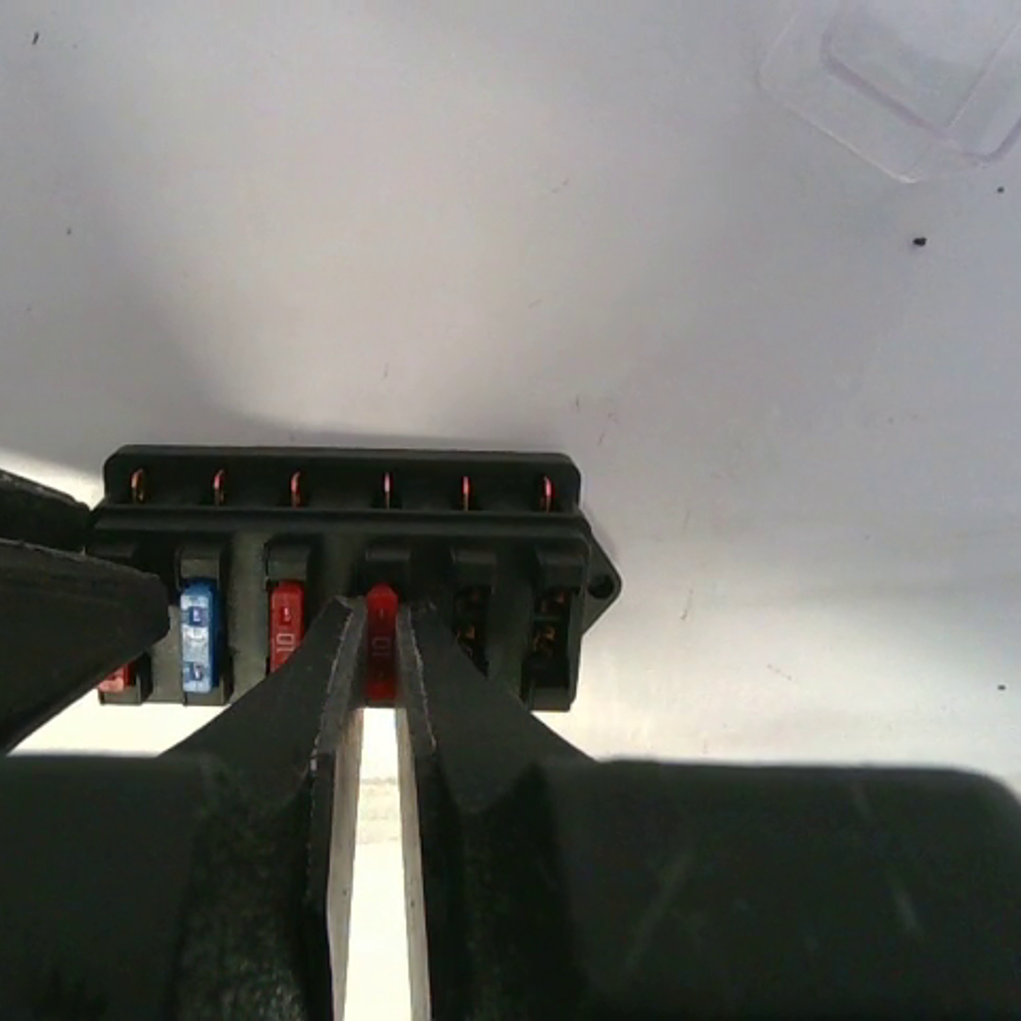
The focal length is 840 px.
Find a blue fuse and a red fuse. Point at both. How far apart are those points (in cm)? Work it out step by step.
Blue fuse: pixel (203, 617), depth: about 15.2 cm
Red fuse: pixel (381, 600), depth: about 14.4 cm
Offset across the image: about 3.3 cm
Depth offset = 15.2 - 14.4 = 0.8 cm
Distance = sqrt(offset across the image^2 + depth offset^2) = sqrt(3.3^2 + 0.8^2) = 3.4 cm
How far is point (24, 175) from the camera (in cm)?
14.9
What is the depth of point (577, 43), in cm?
14.4
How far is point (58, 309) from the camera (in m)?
0.16
